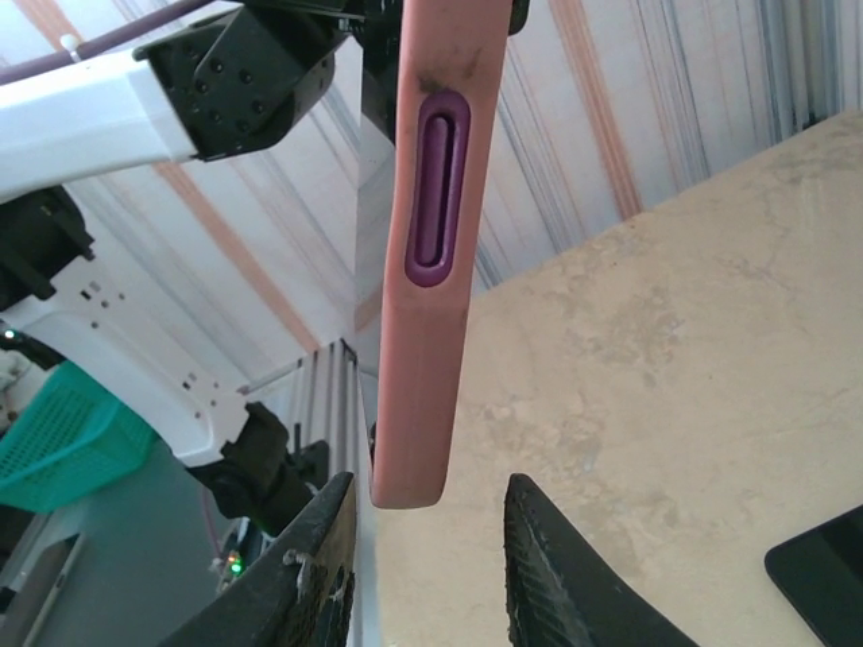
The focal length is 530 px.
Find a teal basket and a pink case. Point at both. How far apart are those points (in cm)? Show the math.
Teal basket: at (105, 441), depth ≈ 75.8 cm
Pink case: at (453, 39), depth ≈ 5.4 cm
Gap across the image ≈ 50.9 cm
Depth gap = 75.8 - 5.4 = 70.4 cm
Straight-line distance = sqrt(gap across the image^2 + depth gap^2) = sqrt(50.9^2 + 70.4^2) = 86.9 cm
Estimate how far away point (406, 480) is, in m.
0.08
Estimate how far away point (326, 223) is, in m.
0.73
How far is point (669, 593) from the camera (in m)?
0.35
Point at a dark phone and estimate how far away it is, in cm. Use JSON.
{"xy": [816, 566], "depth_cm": 32.2}
